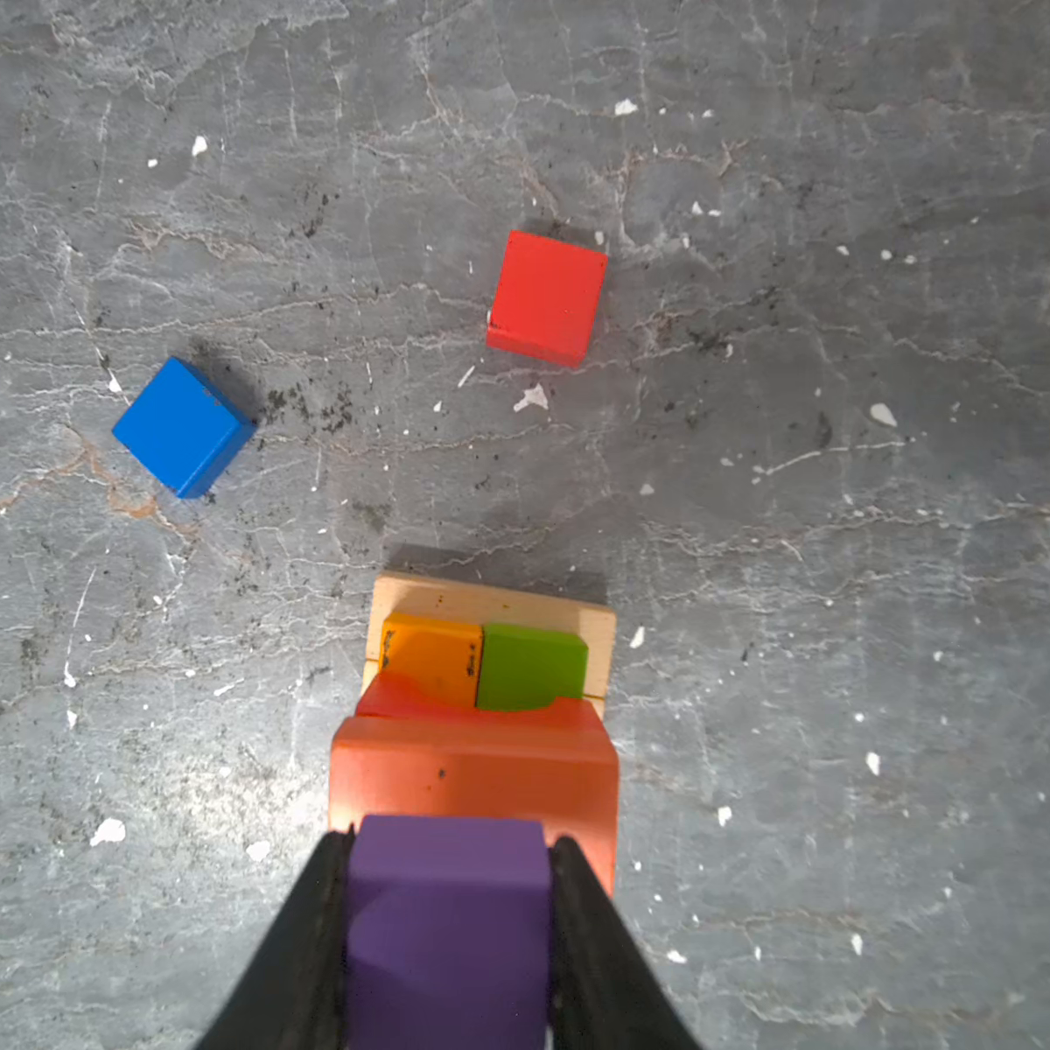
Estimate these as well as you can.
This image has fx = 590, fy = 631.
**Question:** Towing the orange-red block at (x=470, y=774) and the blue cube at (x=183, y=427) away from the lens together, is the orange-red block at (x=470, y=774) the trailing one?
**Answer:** yes

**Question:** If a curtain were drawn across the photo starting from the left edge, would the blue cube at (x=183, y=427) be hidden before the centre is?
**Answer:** yes

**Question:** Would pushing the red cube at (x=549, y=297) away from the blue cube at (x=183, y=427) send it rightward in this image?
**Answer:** yes

